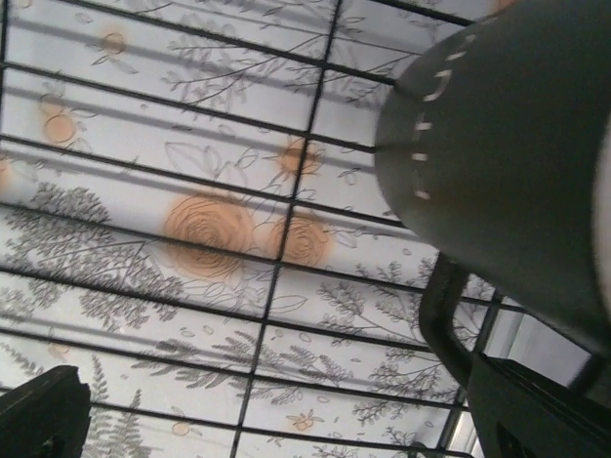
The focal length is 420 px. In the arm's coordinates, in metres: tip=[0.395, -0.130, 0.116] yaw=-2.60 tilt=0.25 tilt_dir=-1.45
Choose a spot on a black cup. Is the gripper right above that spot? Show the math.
Black cup: pixel (534, 134)
Where the gripper would land: (267, 264)
Gap right in the picture ≈ 0.044 m
Gap up in the picture ≈ 0.055 m
Picture right, in the arm's axes = (cos(yaw), sin(yaw)) = (cos(-2.60), sin(-2.60)) = (-0.857, -0.516)
Picture up, in the arm's axes = (-sin(yaw), cos(yaw)) = (0.516, -0.857)
Move = gap right · picture right + gap up · picture up = 0.044 · (-0.857, -0.516) + 0.055 · (0.516, -0.857) = (-0.009, -0.070) m
Goal = tip + move = (0.395, -0.130) + (-0.009, -0.070) = (0.386, -0.200) m
Length of the move = √((-0.009)² + (-0.070)²) = 0.071 m
Lined up (within 0.02 m)? 0.071 ≥ 0.02, so no
